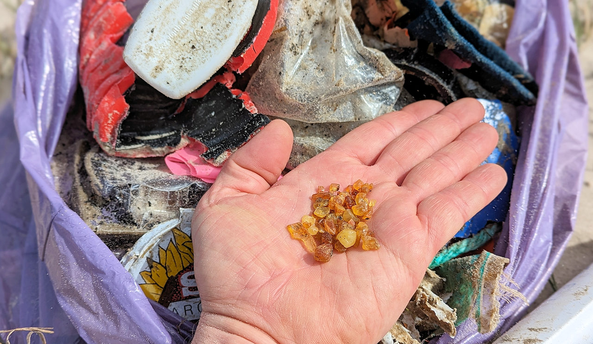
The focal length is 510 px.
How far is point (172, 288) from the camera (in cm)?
30.5
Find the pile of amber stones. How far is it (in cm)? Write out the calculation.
Pixel: (337, 222)
Edges: (303, 244), (372, 188)
Span in the image = √((372 - 303)² + (244 - 188)²) = 89 px
Real span ≈ 4.9 cm
Distance = focal length · real span / span in the image = 510 · 4.9 / 89 = 28.1 cm
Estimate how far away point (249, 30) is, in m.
0.304
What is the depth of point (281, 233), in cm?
27.8
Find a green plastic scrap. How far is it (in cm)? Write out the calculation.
Pixel: (476, 288)
Edges: (468, 256), (485, 333)
Span in the image = √((485 - 468)² + (333 - 256)²) = 79 px
Real span ≈ 4.4 cm
Distance = focal length · real span / span in the image = 510 · 4.4 / 79 = 28.4 cm
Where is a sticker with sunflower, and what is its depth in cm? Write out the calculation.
Pixel: (167, 267)
Edges: (158, 225), (181, 315)
Span in the image = √((181 - 158)² + (315 - 225)²) = 93 px
Real span ≈ 5.6 cm
Distance = focal length · real span / span in the image = 510 · 5.6 / 93 = 30.7 cm
